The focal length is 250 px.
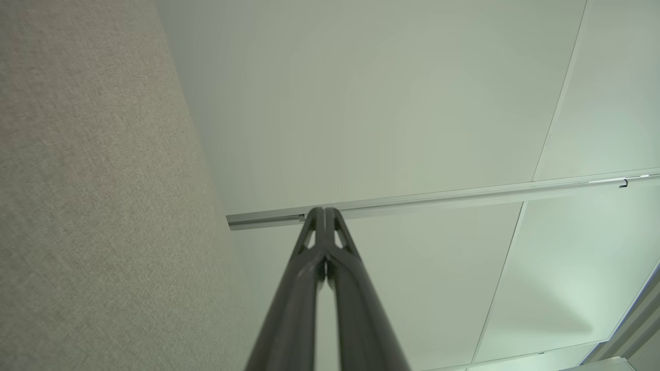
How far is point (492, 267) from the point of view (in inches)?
39.87

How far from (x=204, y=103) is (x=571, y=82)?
0.986 metres

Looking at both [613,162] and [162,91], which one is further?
[613,162]

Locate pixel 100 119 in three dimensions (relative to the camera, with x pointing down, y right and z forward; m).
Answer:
(-0.060, -0.183, 0.191)

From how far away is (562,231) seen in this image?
0.928 metres

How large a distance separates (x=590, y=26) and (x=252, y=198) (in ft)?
3.325

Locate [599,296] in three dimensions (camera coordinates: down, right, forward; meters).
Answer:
(0.483, 1.255, 1.112)

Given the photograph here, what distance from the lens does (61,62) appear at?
161 millimetres

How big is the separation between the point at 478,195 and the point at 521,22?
0.485 m

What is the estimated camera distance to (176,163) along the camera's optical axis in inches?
11.83

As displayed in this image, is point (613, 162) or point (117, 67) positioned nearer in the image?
point (117, 67)

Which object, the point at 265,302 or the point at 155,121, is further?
the point at 265,302

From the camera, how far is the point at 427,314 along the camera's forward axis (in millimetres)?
1114

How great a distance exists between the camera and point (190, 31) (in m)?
0.555

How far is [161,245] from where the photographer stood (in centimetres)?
24.6

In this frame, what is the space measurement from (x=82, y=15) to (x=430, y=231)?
36.87 inches

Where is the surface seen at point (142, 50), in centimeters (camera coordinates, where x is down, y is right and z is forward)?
(-15.6, -20.6, 26.4)

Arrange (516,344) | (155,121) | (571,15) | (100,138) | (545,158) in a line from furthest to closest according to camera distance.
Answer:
(516,344) > (545,158) > (571,15) > (155,121) > (100,138)

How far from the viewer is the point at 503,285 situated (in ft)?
3.449

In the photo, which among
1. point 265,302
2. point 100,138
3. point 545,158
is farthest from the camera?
point 265,302

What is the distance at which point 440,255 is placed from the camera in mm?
951

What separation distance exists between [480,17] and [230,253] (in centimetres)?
78.0

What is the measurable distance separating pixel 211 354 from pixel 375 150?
60.9 centimetres
